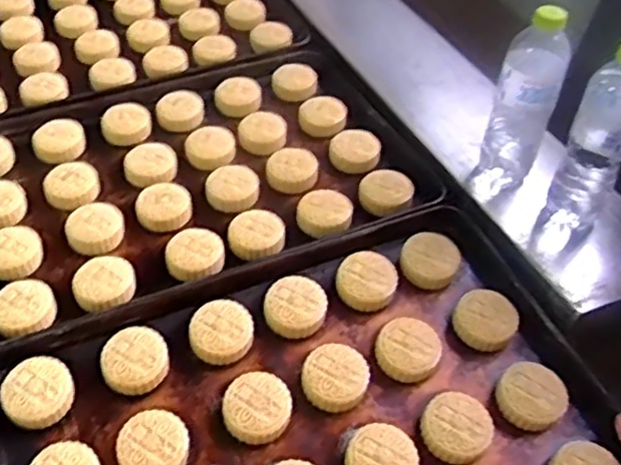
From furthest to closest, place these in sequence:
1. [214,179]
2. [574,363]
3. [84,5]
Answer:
[84,5]
[214,179]
[574,363]

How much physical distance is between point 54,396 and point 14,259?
0.197m

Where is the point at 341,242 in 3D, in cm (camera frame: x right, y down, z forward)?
(3.7, 1.2, 84.4)

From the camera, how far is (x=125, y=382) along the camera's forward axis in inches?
27.07

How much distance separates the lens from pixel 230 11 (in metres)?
1.225

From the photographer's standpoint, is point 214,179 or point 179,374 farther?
point 214,179

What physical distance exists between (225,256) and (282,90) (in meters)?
0.355

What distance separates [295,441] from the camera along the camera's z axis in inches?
27.27

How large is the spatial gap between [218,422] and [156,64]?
62.0 cm

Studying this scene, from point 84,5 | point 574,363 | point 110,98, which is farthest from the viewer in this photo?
point 84,5

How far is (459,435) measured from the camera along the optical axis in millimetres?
691

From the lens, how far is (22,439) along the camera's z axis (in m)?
0.658

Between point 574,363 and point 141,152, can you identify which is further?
point 141,152

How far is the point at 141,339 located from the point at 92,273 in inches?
4.32

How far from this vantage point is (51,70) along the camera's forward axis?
3.456 ft

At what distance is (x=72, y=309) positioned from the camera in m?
0.786

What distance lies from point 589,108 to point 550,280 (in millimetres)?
198

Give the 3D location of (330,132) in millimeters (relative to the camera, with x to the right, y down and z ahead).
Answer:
(28, -148, 1021)

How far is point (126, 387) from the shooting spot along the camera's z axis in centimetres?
68.9

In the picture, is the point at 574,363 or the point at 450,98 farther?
the point at 450,98

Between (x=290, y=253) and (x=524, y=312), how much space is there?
27.5cm

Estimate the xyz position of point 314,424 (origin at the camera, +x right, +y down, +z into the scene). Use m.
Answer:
(0.003, 0.199, 0.710)

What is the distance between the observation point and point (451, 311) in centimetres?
80.2
